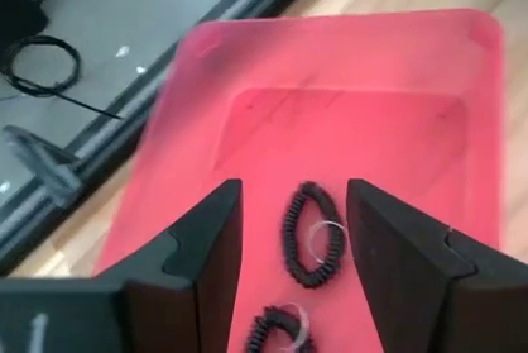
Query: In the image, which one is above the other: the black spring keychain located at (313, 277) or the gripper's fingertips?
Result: the gripper's fingertips
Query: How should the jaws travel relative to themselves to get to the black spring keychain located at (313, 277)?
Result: right by 0.8 in; down by 4.2 in; forward by 3.8 in
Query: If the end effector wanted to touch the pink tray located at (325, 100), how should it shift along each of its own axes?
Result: right by 1.4 in; down by 1.0 in; forward by 7.3 in
